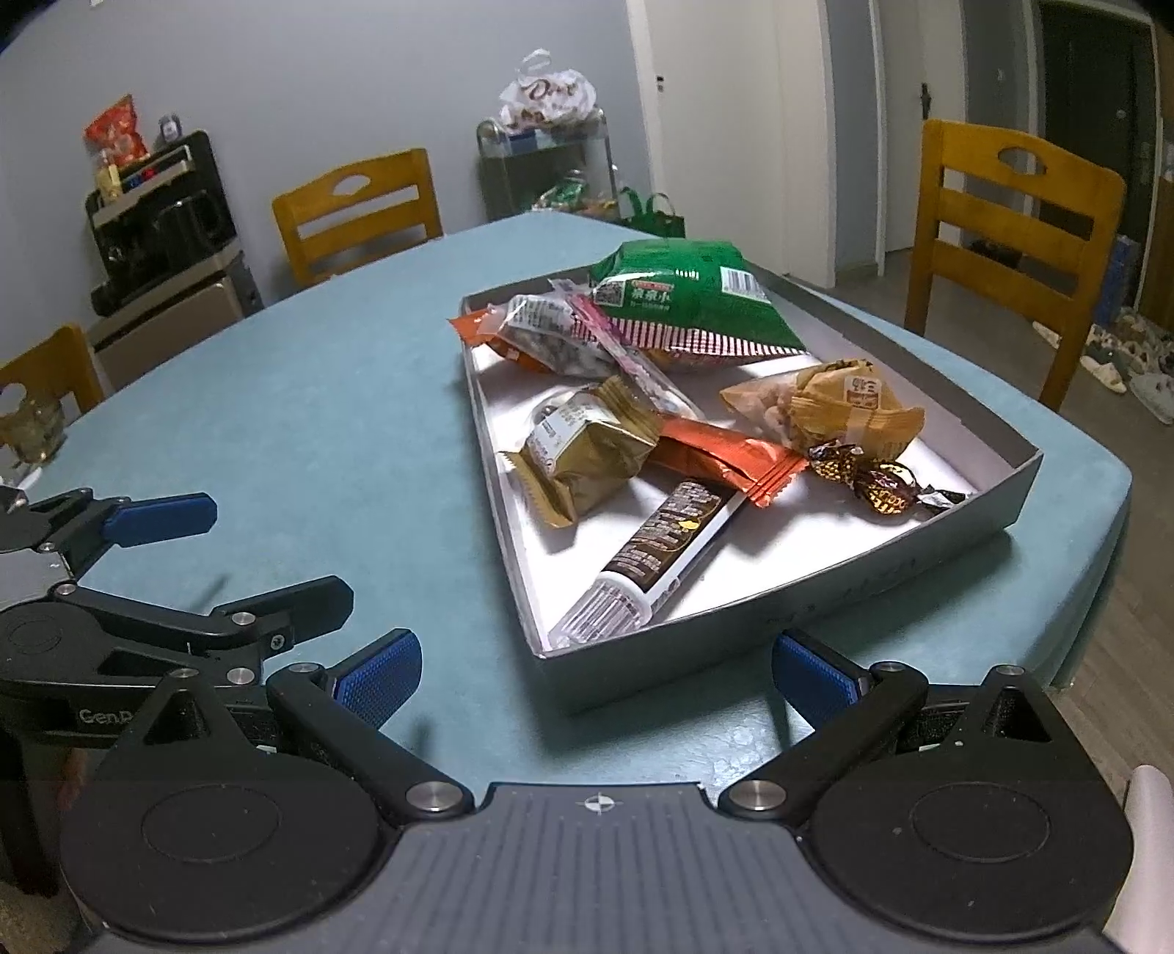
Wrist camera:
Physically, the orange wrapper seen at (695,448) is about 5cm in length.
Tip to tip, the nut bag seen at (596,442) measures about 6cm.
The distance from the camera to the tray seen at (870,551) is 14cm.
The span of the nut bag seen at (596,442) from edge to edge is 4cm.
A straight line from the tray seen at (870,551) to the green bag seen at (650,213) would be 169cm long.
